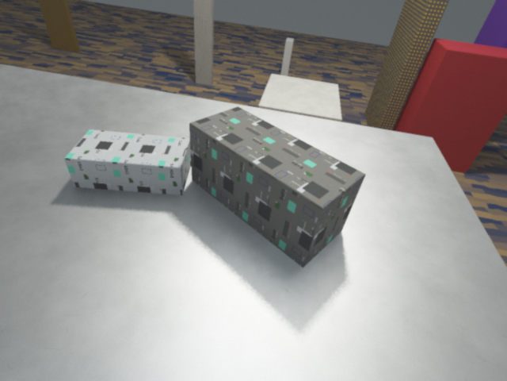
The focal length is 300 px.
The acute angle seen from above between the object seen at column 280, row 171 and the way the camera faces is 51 degrees.
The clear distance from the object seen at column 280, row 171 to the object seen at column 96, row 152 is 0.6 cm.
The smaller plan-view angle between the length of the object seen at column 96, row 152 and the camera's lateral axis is 0 degrees.
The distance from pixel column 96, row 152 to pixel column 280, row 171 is 22.0 cm.
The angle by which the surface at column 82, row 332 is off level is 0 degrees.
